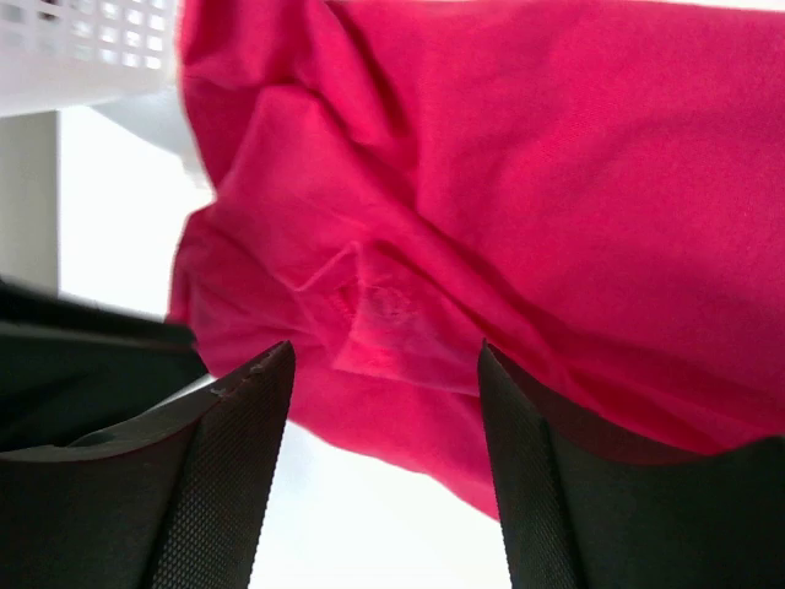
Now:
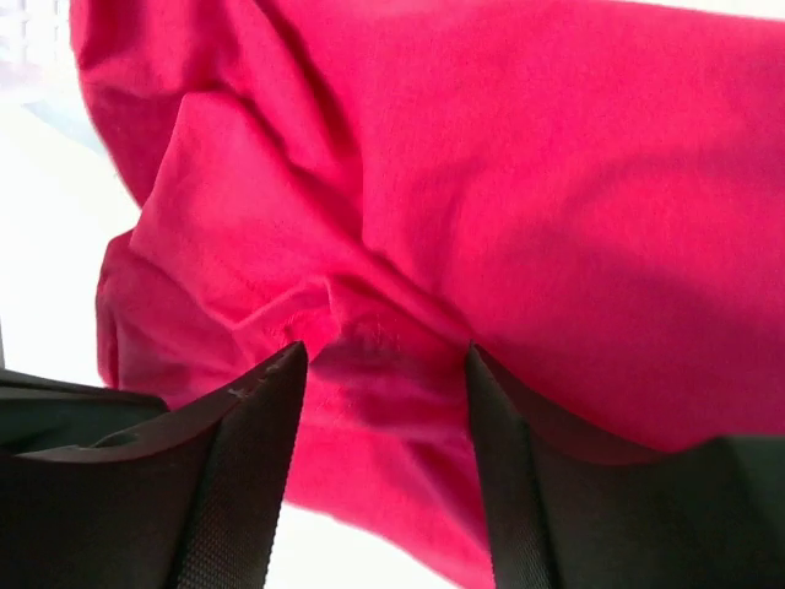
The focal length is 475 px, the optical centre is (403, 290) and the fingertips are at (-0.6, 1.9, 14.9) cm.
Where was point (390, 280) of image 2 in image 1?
[430, 241]
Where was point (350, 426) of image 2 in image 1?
[395, 377]
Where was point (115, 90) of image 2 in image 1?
[208, 82]
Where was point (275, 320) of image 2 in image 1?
[330, 283]
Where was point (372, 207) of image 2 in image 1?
[425, 176]
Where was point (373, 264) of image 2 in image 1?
[419, 226]
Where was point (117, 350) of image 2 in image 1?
[189, 309]
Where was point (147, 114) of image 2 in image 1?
[231, 103]
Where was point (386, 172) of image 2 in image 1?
[437, 146]
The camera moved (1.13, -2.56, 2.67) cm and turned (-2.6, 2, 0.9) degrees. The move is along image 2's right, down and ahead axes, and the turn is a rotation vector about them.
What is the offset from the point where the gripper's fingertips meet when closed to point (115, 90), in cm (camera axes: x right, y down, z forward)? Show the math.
Match in image 1: (208, 82)
Lens distortion: small
With the camera's turn undone = (208, 82) rotated by (2.6, -2, -0.9) degrees = (180, 56)
Disparity in x = 180 - 115 = 65 px
Pixels from centre = 180 - 403 = -223 px
Depth = (focal length * move right - pixels from centre * move ahead) / disparity = (475 * 1.13 - (-223) * 2.67) / 65 = (536.75 - (-595.41)) / 65 = 1132.16 / 65 = 17.4 cm
Right of the camera: about -10.7 cm
Down from the camera: about -7.5 cm
From the fingertips = (right, down, depth) - fingertips = (-10.7, -7.5, 17.4) - (-0.6, 1.9, 14.9) = (-10.1, -9.4, 2.5) cm
Between the fingers? no
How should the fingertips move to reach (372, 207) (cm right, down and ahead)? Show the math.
Match in image 1: (425, 176)
Lens distortion: small
With the camera's turn undone = (425, 176) rotated by (2.6, -2, -0.9) degrees = (407, 153)
Disparity in y = 153 - 207 = -54 px
Pixels from centre = 153 - 290 = -137 px
Depth = (focal length * move down - pixels from centre * move ahead) / disparity = (475 * (-2.56) - (-137) * 2.67) / (-54) = (-1216 - (-365.79)) / (-54) = -850.21 / (-54) = 15.7 cm
Right of the camera = (x - centre x) * depth / focal length = (372 - 403) * 15.7 / 475 = -1.0 cm
Down from the camera = (y - centre y) * depth / focal length = (207 - 290) * 15.7 / 475 = -2.7 cm
From the fingertips = (right, down, depth) - fingertips = (-1.0, -2.7, 15.7) - (-0.6, 1.9, 14.9) = (-0.4, -4.6, 0.8) cm
Between the fingers? no
